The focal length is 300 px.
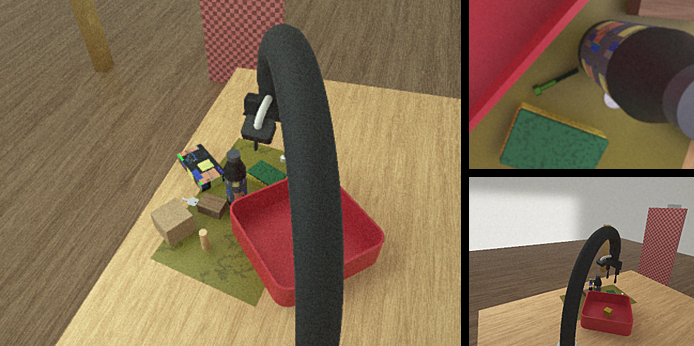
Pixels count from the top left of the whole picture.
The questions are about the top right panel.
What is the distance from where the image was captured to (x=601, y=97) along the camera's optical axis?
0.939 ft

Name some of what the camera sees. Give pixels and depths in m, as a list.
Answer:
- bolt (553, 82): 0.266 m
- sponge (552, 146): 0.263 m
- bottle (665, 79): 0.140 m

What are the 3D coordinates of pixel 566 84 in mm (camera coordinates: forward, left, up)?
(277, 14, 0)

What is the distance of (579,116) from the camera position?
0.942 ft

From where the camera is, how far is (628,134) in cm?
30.1

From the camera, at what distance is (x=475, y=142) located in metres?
0.27

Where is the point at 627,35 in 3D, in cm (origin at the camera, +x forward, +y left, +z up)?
(18.1, -2.5, 2.7)

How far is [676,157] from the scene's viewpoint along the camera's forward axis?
0.32m

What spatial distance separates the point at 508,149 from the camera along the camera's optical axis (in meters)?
0.26

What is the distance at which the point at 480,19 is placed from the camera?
0.805 ft

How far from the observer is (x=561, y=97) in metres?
0.28
